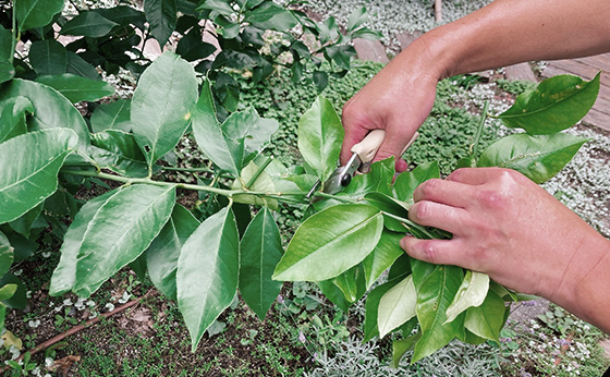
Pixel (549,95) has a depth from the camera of 58.3 cm.
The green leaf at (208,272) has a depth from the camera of 49.7 cm.
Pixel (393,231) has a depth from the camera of 56.2 cm.
